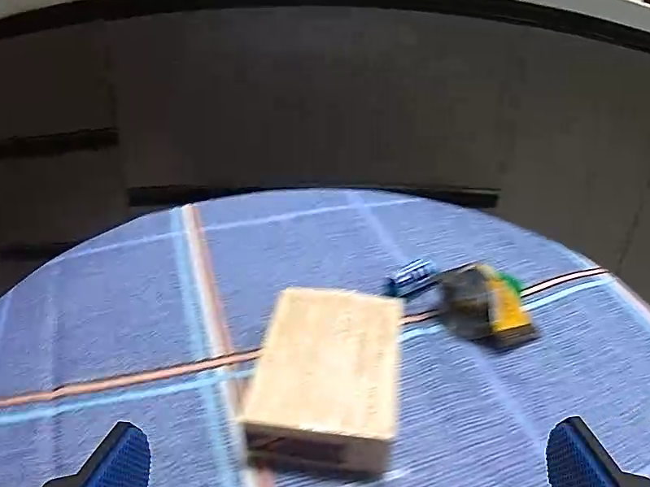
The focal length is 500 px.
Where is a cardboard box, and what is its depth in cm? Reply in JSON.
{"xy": [329, 376], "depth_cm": 25.1}
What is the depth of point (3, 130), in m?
0.715
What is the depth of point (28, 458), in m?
0.223
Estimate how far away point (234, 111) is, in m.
0.751
